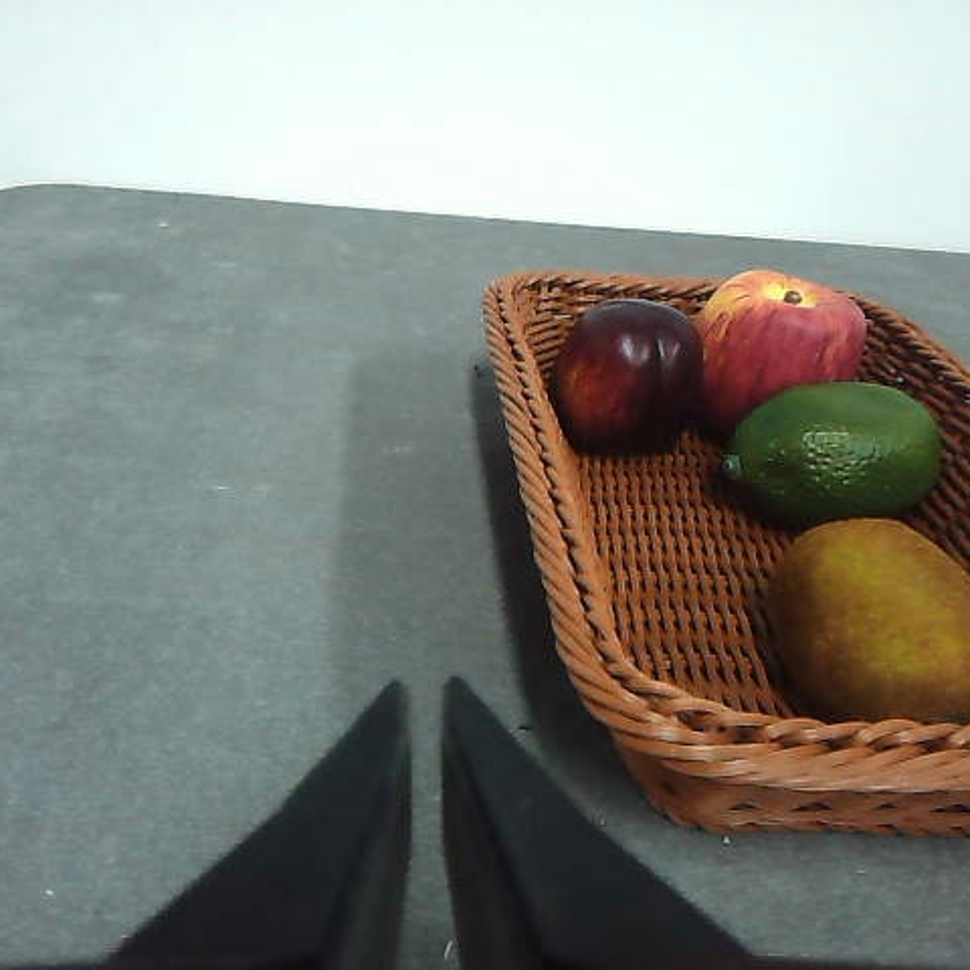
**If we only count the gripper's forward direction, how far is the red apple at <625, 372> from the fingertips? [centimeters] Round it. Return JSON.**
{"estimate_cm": 25}

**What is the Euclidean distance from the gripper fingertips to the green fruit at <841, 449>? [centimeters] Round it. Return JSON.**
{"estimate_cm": 26}

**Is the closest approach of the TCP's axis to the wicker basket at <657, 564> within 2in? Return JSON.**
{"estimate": false}

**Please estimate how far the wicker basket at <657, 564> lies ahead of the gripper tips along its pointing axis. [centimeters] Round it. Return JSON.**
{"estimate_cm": 20}

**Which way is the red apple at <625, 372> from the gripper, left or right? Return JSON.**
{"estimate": "right"}

